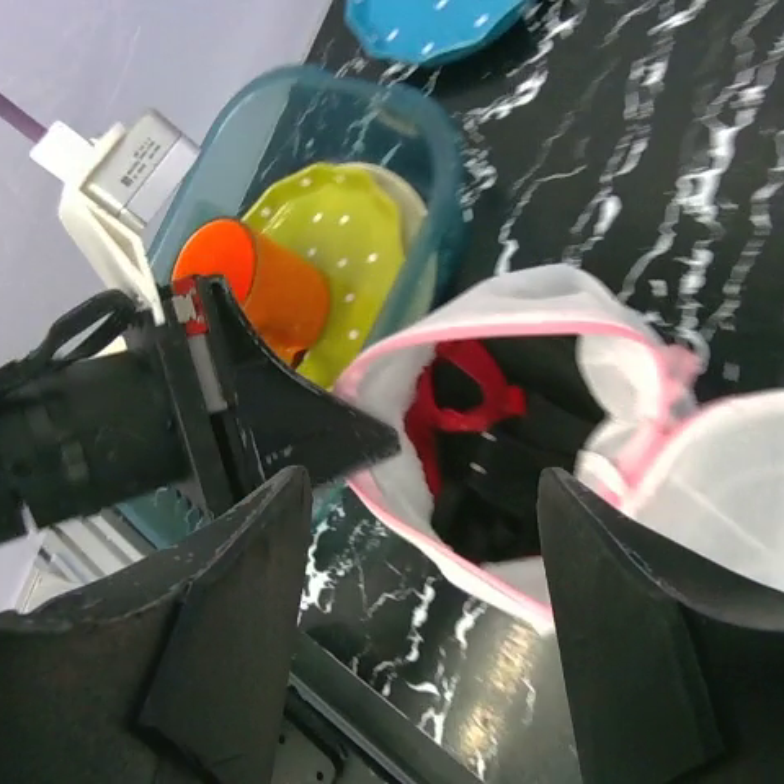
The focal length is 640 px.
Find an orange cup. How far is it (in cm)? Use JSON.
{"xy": [281, 293], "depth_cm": 44.3}
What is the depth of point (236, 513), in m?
0.11
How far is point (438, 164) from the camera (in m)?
0.39
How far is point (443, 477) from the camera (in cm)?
33.5
